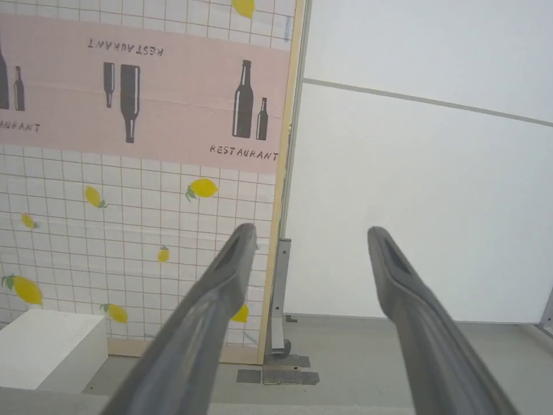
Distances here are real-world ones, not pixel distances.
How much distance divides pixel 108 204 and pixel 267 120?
0.472 metres

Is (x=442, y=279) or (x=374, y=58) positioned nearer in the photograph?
(x=374, y=58)

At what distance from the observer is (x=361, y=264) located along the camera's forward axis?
991 millimetres

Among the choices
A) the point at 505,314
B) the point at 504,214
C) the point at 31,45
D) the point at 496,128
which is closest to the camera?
the point at 31,45

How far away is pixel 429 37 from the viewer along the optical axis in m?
0.800

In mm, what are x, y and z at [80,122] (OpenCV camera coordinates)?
(-480, -209, 731)

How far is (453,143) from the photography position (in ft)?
2.882

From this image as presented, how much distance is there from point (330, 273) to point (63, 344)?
0.784m

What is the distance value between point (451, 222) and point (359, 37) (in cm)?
68.1

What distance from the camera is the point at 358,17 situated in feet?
2.611

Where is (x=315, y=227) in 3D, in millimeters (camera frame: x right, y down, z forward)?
(135, 71, 964)

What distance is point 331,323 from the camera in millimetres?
1094

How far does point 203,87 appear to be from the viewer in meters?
0.707

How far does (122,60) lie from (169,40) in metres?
0.123

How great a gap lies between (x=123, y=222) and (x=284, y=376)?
0.652 m

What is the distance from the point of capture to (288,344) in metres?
0.958

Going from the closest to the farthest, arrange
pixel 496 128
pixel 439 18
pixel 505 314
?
pixel 439 18, pixel 496 128, pixel 505 314

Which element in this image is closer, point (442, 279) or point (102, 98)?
point (102, 98)

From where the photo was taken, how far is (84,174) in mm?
762

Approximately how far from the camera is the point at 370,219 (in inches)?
37.44

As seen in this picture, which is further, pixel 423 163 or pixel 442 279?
pixel 442 279

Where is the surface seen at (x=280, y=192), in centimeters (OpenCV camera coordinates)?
(1.2, -4.0, 75.9)

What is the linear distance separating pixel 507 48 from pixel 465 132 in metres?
0.277
